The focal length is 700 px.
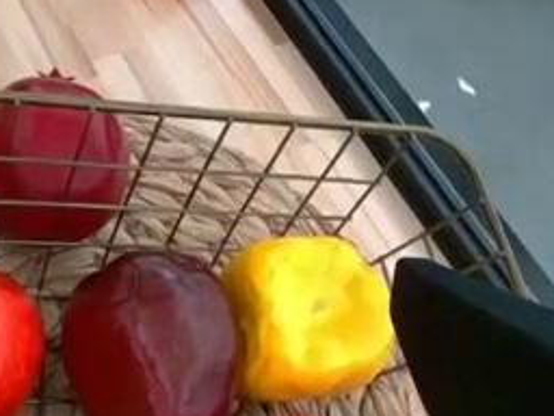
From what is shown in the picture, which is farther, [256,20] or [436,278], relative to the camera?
[256,20]

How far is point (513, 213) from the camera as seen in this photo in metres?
1.753

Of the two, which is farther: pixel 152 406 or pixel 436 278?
pixel 152 406

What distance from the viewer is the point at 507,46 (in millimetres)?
2056

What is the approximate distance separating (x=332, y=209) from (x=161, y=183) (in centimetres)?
11.8

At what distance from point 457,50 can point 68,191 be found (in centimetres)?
179.2

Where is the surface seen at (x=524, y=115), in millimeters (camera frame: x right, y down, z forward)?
(597, -235, 1939)

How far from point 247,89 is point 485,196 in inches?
8.03

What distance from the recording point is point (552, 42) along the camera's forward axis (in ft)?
7.052

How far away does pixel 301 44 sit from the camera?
51.8cm

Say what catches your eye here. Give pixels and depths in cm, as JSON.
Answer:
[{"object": "yellow lemon", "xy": [306, 315], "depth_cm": 31.9}]

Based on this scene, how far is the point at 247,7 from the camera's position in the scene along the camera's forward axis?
521 millimetres

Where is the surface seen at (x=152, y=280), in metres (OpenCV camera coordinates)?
(-0.053, 0.031, 0.295)

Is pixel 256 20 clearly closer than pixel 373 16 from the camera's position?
Yes

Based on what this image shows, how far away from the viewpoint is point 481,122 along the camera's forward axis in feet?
6.094

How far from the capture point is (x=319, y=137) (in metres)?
0.493

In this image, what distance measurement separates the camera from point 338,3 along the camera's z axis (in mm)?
1860

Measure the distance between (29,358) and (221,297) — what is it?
0.285 ft
